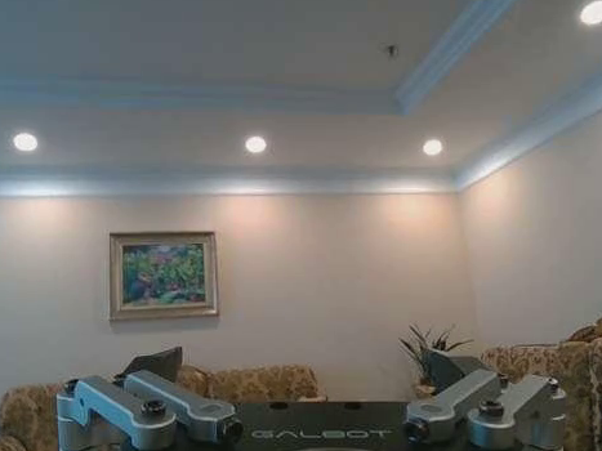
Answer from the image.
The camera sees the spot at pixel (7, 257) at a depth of 3.50 meters.
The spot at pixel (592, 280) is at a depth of 3.22 meters.
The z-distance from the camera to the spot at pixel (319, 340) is 3.92 meters.
